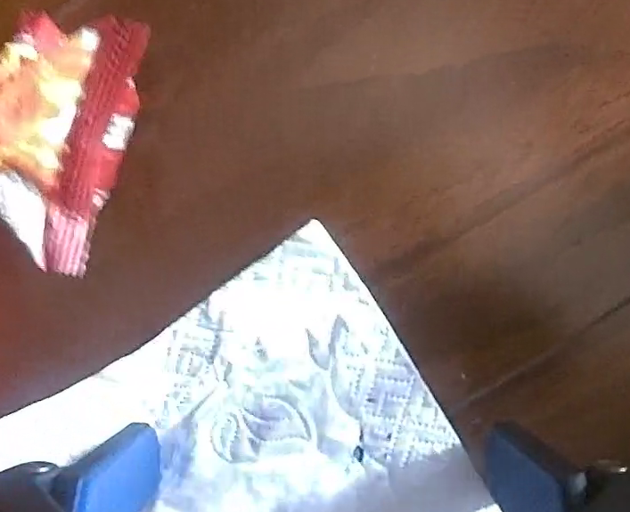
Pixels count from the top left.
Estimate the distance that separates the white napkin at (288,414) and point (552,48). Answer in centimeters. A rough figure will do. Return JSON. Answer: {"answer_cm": 12}
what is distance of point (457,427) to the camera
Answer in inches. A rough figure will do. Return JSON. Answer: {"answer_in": 7}
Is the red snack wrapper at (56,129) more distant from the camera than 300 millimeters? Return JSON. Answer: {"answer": false}
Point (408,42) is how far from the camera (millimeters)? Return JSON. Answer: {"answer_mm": 164}
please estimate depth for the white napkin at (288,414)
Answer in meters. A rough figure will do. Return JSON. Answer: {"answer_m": 0.16}
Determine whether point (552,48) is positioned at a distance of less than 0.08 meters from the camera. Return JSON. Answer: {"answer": false}
